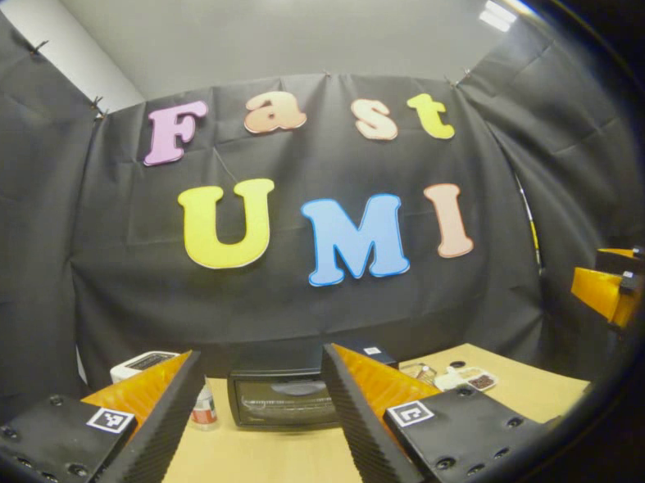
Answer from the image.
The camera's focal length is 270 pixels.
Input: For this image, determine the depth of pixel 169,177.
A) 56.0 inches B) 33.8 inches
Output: B
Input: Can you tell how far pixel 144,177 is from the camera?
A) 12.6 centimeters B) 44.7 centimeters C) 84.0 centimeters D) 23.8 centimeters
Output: C
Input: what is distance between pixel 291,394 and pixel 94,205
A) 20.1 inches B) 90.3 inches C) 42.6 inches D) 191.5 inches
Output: C
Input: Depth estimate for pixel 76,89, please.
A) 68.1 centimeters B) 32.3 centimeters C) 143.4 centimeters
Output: A
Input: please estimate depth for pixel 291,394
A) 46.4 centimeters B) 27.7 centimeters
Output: A
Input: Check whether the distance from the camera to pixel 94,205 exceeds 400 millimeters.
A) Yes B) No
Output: A
